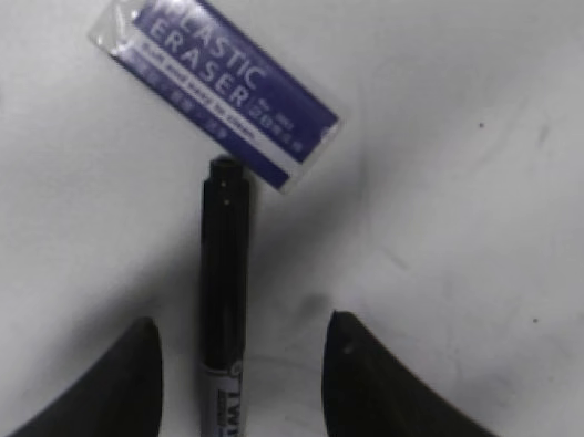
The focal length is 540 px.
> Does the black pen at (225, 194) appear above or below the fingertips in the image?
above
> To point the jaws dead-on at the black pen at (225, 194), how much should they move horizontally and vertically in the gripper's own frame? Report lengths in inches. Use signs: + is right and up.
[-0.2, 1.4]
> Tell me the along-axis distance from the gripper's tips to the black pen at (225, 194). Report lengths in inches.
0.4
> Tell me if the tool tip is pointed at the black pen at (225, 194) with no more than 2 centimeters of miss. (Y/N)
N
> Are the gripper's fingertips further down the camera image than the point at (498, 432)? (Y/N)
N
